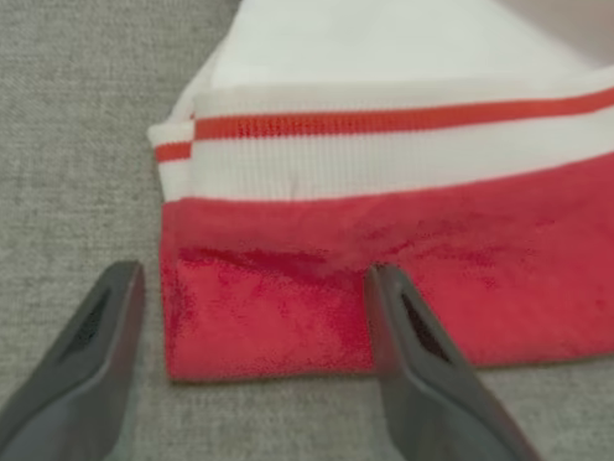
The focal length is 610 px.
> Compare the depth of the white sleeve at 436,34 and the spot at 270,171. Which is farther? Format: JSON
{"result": "white sleeve at 436,34"}
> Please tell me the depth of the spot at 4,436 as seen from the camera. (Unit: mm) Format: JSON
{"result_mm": 67}
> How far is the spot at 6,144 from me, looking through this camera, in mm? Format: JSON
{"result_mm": 116}
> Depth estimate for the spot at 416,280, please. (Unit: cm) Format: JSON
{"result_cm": 11.0}
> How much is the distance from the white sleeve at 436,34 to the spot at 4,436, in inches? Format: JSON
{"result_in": 4.2}
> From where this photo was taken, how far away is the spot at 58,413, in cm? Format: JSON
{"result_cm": 7.2}
